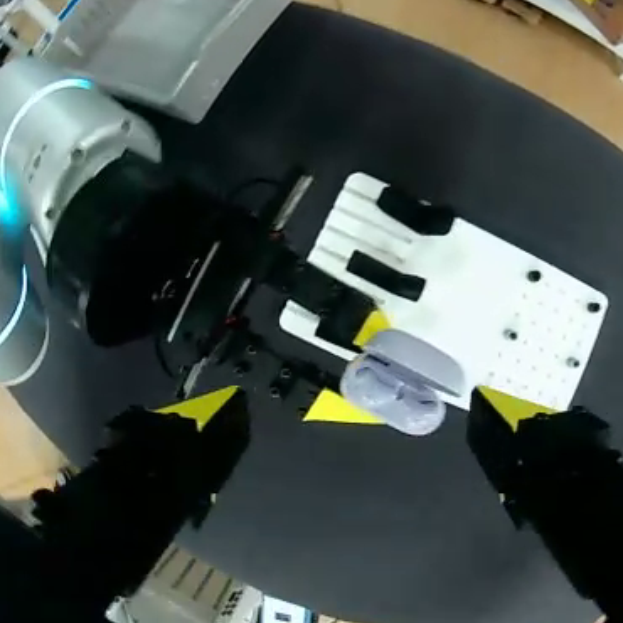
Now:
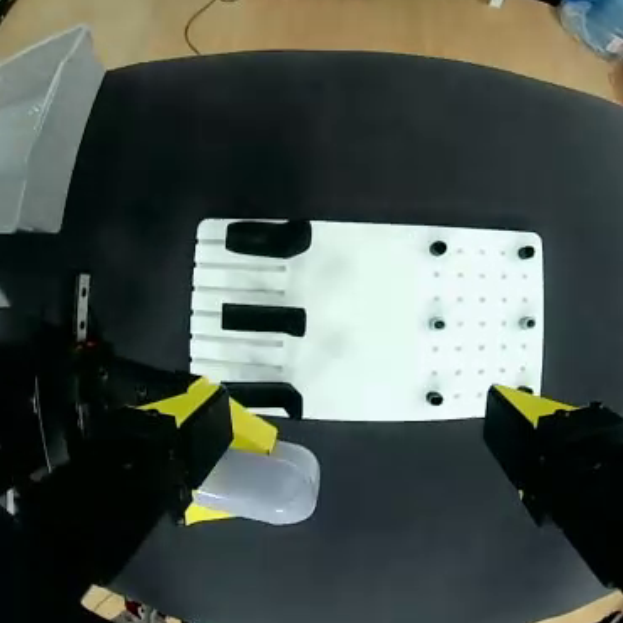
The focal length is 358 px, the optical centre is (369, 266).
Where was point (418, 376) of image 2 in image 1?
[479, 371]
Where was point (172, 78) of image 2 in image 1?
[358, 37]
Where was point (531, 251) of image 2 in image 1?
[597, 308]
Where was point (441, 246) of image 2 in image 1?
[537, 276]
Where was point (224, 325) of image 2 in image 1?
[348, 268]
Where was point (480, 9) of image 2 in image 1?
[610, 78]
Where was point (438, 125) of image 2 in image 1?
[566, 179]
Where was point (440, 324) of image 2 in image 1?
[512, 336]
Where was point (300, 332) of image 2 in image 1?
[414, 297]
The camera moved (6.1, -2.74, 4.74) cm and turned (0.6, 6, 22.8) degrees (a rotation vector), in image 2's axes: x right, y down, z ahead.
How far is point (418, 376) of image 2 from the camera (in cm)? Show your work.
In image 1: (479, 371)
Lens distortion: too large to triangulate
Estimated depth ≈ 27.0 cm
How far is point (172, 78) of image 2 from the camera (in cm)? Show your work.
In image 1: (358, 37)
Lens distortion: too large to triangulate
Estimated depth ≈ 30.2 cm
